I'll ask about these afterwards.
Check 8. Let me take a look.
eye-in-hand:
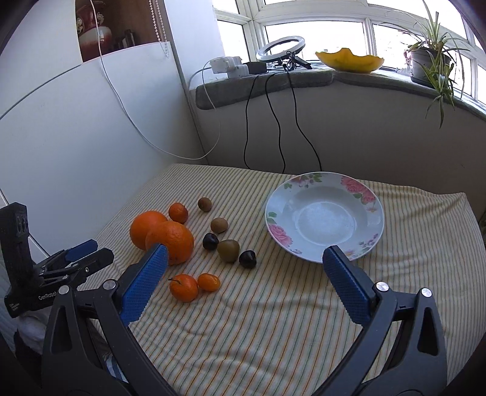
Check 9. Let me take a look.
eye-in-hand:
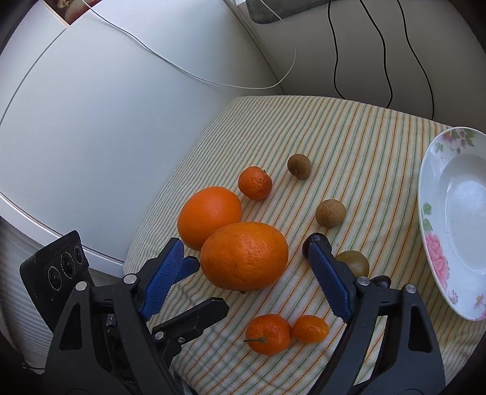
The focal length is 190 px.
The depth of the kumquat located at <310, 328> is 11.5 cm.
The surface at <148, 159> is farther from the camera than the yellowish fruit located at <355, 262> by 21.2 cm.
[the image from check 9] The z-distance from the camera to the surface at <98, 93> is 21.8 cm.
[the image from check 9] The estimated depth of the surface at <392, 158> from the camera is 16.1 cm.
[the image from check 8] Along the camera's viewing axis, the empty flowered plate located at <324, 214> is 29.7 cm out.
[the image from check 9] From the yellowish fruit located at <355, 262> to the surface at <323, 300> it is 5.0 cm.
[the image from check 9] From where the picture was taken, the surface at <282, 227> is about 20.4 cm away.
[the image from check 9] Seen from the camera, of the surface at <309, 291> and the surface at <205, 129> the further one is the surface at <205, 129>.
